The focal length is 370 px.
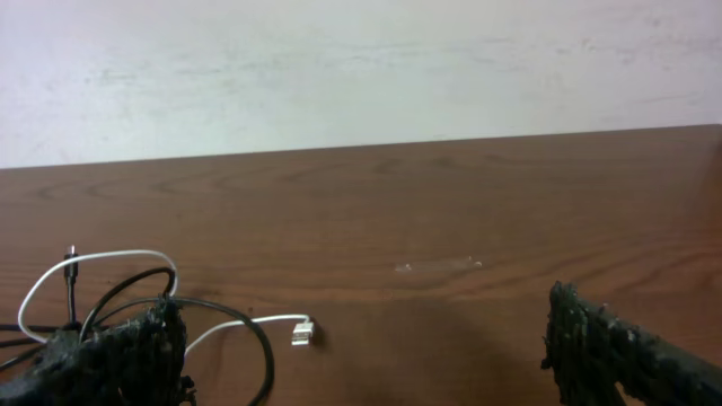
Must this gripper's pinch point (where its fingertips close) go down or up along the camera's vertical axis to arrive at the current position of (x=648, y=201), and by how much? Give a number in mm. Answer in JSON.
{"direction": "up", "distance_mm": 34}

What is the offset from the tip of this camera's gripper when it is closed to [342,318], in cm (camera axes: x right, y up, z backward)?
(-1.3, -6.6, -21.7)

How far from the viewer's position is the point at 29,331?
32.4 cm

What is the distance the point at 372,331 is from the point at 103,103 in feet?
1.904

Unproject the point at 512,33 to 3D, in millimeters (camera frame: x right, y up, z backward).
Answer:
(227, 246, -532)

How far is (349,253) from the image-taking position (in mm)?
386

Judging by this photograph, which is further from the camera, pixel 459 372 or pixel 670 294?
pixel 670 294

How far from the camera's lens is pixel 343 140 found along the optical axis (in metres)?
0.619

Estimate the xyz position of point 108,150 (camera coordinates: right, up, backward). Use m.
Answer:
(-0.435, 0.088, -0.634)

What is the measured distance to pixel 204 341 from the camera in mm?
303

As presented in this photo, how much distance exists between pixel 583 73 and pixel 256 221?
1.755 ft

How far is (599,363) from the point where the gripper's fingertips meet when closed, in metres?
0.053

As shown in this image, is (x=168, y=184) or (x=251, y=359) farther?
(x=168, y=184)

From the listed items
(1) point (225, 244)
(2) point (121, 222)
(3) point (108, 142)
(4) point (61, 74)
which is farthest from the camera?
(3) point (108, 142)

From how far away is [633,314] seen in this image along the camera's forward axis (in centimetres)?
29.4

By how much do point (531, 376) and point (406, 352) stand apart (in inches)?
3.51

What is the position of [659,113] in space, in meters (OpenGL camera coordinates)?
(0.492, 0.143, -0.591)

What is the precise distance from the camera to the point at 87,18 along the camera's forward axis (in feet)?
1.722

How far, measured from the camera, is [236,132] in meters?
0.613

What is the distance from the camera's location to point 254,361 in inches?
11.14

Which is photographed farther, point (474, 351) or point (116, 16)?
point (116, 16)

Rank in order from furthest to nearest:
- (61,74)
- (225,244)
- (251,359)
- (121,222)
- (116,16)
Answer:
(61,74), (116,16), (121,222), (225,244), (251,359)

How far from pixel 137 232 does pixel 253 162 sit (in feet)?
0.677

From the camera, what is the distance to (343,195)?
48.8cm

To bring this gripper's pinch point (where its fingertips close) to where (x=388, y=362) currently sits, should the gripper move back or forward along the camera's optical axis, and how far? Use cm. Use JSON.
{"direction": "forward", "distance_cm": 17.9}

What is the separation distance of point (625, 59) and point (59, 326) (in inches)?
30.90

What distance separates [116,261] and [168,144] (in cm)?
28.3
